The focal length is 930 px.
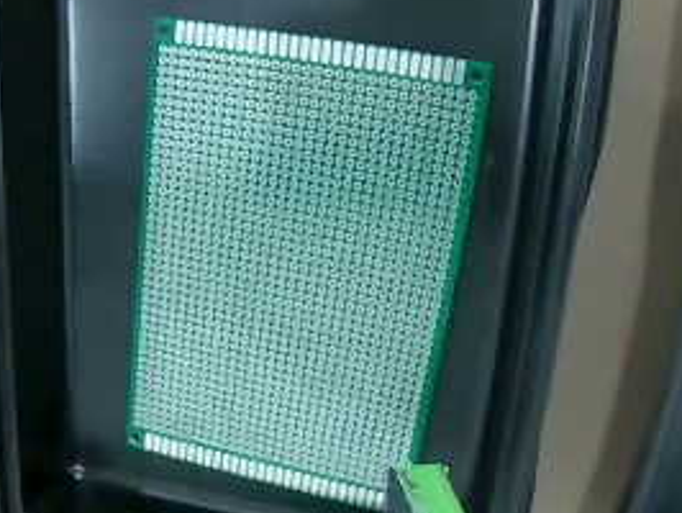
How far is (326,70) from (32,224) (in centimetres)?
8.0

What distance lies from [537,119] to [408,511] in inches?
4.08

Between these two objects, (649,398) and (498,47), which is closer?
(498,47)

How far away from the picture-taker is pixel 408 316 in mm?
224

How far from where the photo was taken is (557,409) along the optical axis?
22.7cm

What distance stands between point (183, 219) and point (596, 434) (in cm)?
11.7

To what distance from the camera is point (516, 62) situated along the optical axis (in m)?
0.199

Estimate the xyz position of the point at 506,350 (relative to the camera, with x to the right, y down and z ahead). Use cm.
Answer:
(3.9, 2.2, 21.5)

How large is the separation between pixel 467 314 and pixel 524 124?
1.87 inches

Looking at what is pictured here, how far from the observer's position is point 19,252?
0.700 feet

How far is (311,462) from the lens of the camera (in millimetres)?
243

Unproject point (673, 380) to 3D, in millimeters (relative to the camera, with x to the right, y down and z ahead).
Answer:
(71, 26, 189)

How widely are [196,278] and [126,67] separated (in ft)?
0.182

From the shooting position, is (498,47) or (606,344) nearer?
(498,47)

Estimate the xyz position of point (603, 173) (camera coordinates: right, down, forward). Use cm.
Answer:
(6.1, -1.9, 20.7)

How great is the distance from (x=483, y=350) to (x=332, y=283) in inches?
1.58

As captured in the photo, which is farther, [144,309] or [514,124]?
[144,309]

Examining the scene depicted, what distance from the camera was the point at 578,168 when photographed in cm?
17.7

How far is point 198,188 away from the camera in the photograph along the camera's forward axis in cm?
22.4

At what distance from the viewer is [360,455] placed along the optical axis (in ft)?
0.786

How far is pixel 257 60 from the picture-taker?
0.210m
